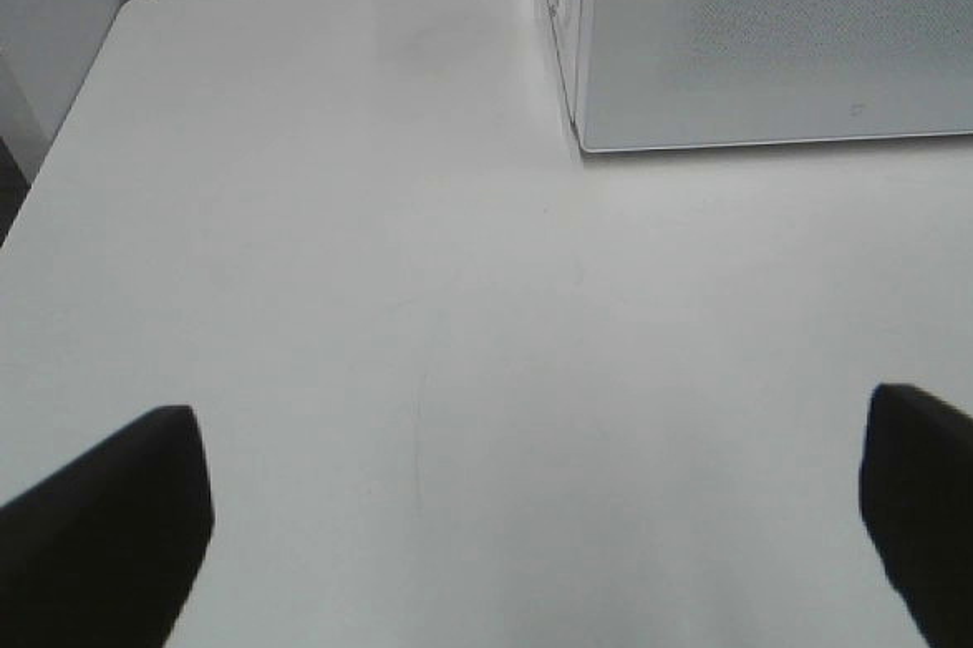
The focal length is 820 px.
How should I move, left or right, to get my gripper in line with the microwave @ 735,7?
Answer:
Right
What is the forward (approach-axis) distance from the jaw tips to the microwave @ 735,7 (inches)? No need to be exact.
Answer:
15 in
